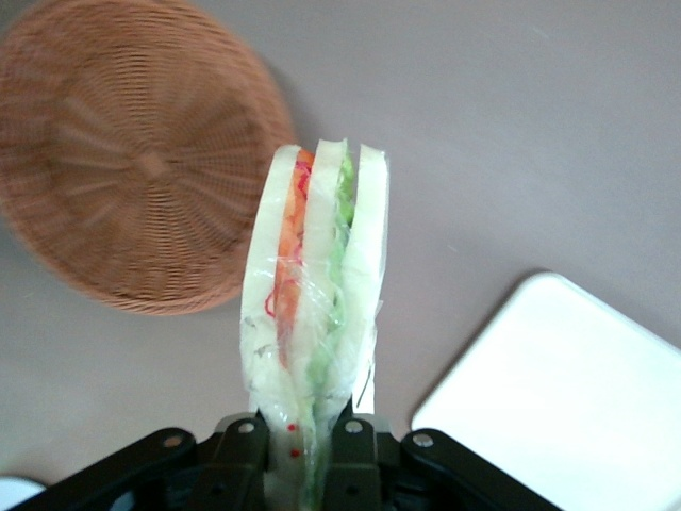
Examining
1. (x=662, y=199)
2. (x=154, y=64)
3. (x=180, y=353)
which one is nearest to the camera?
(x=154, y=64)

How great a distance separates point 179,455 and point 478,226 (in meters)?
0.390

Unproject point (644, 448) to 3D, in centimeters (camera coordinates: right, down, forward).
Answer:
(38.1, 23.7, 52.0)

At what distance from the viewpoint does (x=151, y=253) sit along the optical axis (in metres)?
0.448

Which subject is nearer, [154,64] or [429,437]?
[429,437]

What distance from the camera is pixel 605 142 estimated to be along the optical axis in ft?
1.326

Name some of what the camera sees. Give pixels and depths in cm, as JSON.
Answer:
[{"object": "basket", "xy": [133, 160], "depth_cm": 41.7}, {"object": "sandwich", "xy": [316, 319], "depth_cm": 12.1}, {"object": "tray", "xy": [575, 395], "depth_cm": 49.9}]

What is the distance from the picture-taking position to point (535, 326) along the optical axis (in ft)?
1.544

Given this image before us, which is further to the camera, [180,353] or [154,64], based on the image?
[180,353]

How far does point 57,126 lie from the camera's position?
1.326 feet

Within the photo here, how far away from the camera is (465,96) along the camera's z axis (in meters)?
0.396

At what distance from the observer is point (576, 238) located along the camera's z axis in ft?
1.432

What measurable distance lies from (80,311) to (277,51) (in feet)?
1.232

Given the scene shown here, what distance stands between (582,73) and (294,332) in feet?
1.340

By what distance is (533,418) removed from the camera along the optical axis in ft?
1.676

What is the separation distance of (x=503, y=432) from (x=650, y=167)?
34.5cm

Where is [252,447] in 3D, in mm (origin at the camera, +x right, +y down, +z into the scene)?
(-24, 48, 107)

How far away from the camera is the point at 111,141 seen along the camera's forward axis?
1.349 ft
